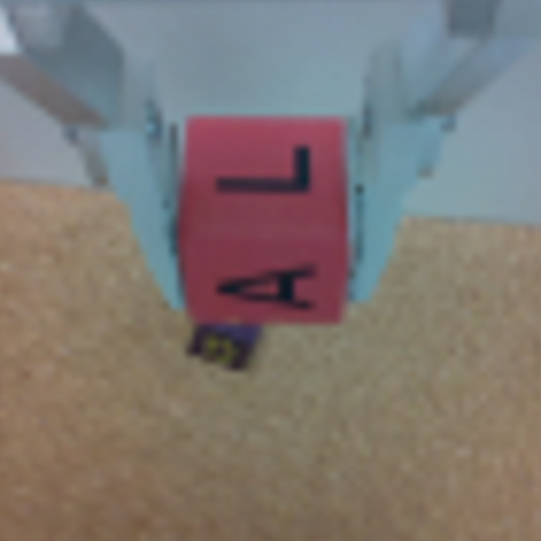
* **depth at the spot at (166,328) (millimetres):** 502
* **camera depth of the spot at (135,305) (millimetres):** 507
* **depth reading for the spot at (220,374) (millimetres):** 490
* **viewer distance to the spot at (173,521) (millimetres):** 434
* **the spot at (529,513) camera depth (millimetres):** 479
